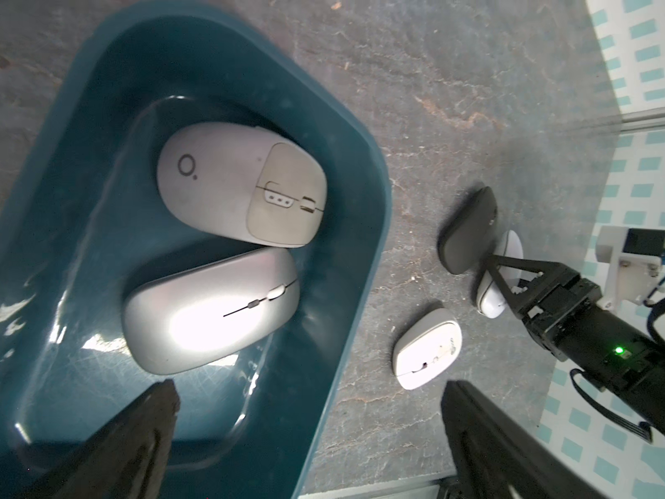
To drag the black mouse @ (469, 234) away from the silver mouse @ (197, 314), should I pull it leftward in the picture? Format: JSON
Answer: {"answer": "no"}
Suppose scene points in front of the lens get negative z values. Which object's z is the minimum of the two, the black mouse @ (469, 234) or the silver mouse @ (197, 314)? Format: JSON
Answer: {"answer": "the black mouse"}
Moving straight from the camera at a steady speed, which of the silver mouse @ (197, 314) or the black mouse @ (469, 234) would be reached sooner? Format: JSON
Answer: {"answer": "the silver mouse"}
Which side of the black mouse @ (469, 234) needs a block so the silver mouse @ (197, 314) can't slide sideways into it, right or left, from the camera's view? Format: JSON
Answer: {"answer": "left"}
